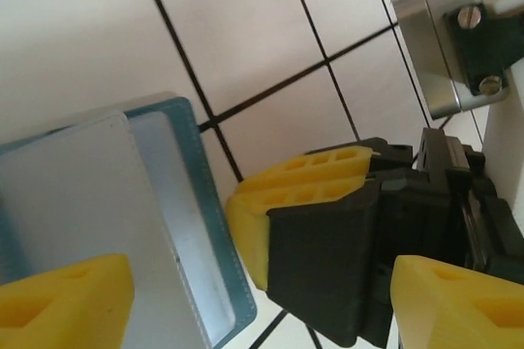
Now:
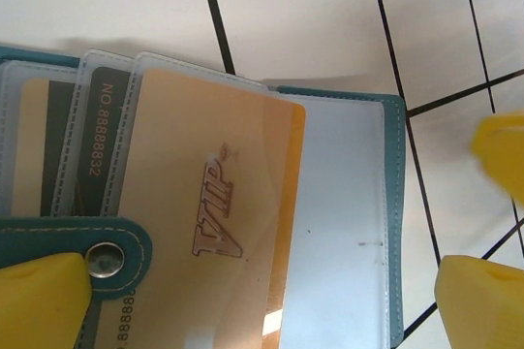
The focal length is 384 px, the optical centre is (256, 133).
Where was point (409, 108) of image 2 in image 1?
[218, 111]
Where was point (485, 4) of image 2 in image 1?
out of view
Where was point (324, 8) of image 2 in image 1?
[67, 26]
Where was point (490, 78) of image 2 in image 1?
[328, 53]
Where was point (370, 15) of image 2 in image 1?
[143, 20]
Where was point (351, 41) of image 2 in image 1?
[116, 57]
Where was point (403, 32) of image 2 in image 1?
[198, 29]
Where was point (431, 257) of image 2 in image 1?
hidden
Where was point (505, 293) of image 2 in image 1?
on the gripper
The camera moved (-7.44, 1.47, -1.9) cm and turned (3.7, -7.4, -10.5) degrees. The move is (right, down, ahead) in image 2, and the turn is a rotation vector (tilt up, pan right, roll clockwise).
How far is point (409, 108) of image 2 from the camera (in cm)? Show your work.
Match in image 1: (218, 111)
Lens distortion: small
With the camera's turn undone = (218, 111) rotated by (-3.7, 7.4, 10.5) degrees = (270, 134)
Parallax in x = 270 - 409 = -139 px
Pixels from centre = 270 - 256 = 14 px
Depth = (focal length * move right - pixels from centre * move ahead) / parallax = (384 * (-7.44) - 14 * (-1.9)) / (-139) = (-2856.96 - (-26.6)) / (-139) = -2830.36 / (-139) = 20.4 cm
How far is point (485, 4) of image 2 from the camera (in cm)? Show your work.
Match in image 1: out of view, so can't triangulate
Depth ≈ 26.5 cm
